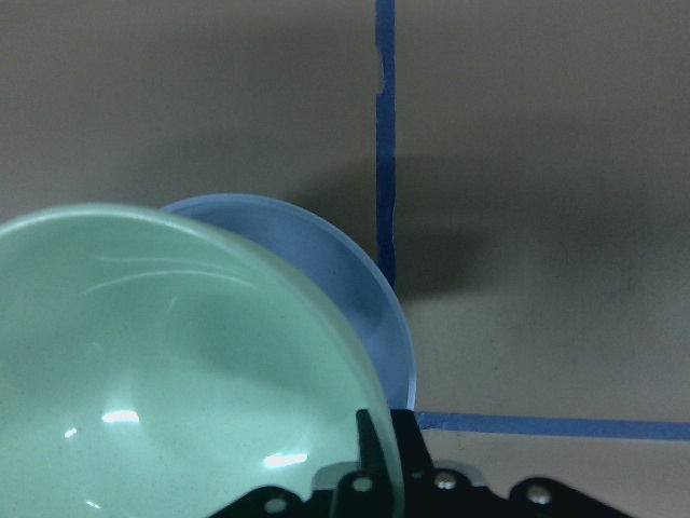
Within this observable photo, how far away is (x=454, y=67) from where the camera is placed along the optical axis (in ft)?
0.829

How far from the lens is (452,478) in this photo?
114 millimetres

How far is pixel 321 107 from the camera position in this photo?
0.860ft

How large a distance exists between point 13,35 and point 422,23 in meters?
0.225

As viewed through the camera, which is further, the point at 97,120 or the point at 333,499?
the point at 97,120

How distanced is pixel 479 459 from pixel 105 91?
0.288 metres

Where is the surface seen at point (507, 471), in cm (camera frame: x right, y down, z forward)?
(8.7, 11.4, 27.2)

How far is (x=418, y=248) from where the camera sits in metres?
0.265

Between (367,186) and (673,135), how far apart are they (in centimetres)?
15.3

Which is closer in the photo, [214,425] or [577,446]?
[214,425]

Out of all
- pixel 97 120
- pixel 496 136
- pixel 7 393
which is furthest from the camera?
pixel 97 120

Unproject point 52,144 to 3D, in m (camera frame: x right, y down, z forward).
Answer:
(-0.166, -0.066, 0.281)

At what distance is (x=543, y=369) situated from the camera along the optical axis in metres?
0.265

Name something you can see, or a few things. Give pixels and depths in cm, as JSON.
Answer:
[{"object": "green bowl", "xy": [162, 368], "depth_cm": 17.8}, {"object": "blue bowl", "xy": [323, 270], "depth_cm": 25.7}]

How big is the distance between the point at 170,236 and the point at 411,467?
0.318ft

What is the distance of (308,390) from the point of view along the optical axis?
0.571ft

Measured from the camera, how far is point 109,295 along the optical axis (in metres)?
0.167

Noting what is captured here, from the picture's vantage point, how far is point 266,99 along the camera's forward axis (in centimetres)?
26.5
